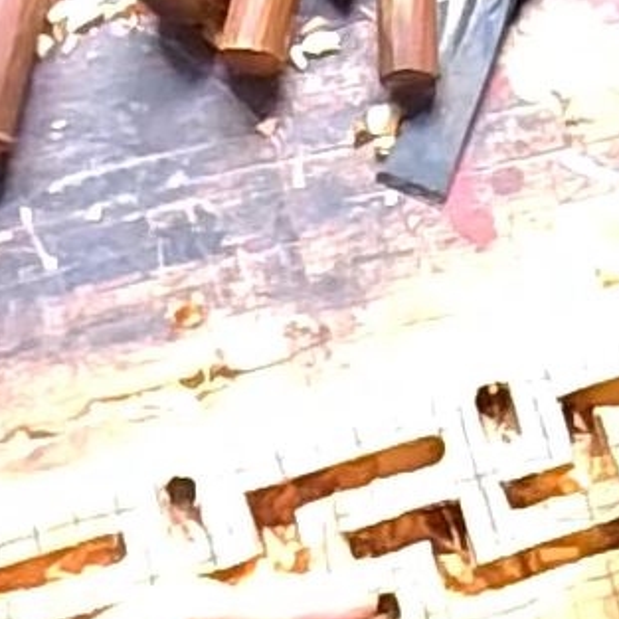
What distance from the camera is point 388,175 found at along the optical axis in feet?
1.187

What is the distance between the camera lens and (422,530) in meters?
0.324

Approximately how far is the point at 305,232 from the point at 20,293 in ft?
0.269

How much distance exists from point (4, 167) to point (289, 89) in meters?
0.086

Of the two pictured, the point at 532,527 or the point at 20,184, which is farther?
the point at 20,184

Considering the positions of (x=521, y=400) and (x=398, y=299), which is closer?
(x=521, y=400)

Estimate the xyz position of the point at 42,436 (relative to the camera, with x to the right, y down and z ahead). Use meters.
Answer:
(-0.072, 0.034, 0.360)

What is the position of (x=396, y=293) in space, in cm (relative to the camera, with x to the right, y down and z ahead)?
(2.5, -0.5, 35.5)

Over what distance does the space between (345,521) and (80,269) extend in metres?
0.110

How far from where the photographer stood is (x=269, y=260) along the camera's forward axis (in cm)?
36.2

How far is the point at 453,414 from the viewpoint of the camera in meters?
0.318

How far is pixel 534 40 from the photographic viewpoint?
36.6 centimetres

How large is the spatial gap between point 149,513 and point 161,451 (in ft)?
0.073

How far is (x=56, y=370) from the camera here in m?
0.361

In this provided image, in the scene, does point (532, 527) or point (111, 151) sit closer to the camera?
point (532, 527)

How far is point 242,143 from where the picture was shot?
0.370 meters

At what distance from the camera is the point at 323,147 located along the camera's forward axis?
367 millimetres

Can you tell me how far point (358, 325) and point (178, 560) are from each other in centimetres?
8.0

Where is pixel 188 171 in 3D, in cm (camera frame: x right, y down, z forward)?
(-3.5, -4.1, 37.0)

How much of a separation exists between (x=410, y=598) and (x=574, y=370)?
2.72 inches

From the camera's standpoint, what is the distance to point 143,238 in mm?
367
